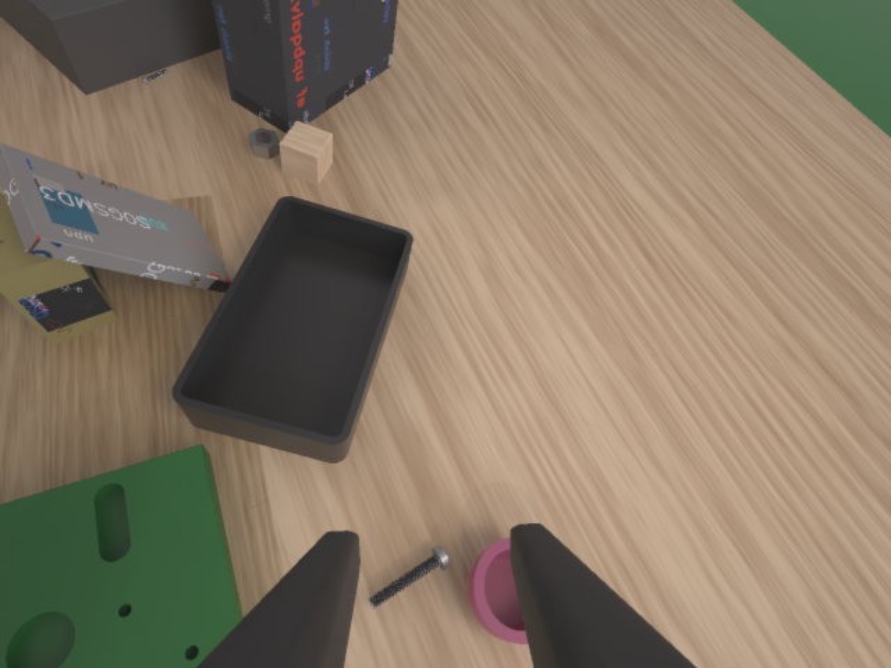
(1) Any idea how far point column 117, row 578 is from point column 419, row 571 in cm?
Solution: about 12.6 cm
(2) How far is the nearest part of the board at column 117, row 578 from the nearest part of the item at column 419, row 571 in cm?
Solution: about 5.2 cm
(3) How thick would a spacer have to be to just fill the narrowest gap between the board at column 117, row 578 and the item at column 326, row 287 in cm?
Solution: about 1.1 cm
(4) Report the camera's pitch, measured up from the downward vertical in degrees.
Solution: about 32°
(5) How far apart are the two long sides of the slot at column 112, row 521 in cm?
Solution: about 1.2 cm
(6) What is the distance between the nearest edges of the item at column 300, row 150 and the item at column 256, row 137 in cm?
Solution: about 1.0 cm
